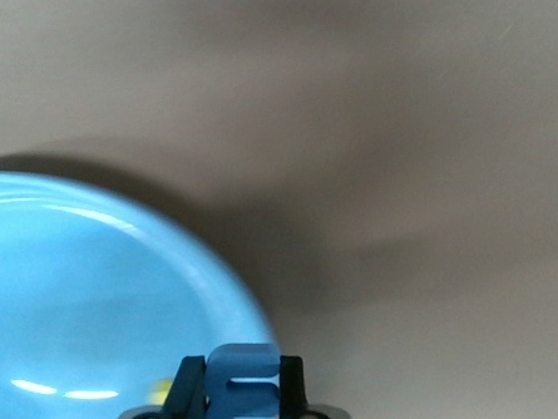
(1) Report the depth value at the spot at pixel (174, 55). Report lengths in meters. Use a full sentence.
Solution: The depth of the spot at pixel (174, 55) is 0.168 meters.
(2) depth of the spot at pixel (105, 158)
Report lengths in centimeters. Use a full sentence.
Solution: The depth of the spot at pixel (105, 158) is 18.6 centimeters.
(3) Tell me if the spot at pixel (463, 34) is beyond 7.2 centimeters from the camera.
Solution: yes
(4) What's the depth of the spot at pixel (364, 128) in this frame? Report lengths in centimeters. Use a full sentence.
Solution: The spot at pixel (364, 128) is at a depth of 18.0 centimeters.
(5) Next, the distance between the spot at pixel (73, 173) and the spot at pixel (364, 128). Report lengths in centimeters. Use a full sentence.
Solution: The direct distance between the spot at pixel (73, 173) and the spot at pixel (364, 128) works out to 11.4 centimeters.
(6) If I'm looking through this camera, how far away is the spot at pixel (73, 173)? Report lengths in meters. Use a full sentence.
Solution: Along the camera's viewing axis, the spot at pixel (73, 173) is 0.189 meters out.
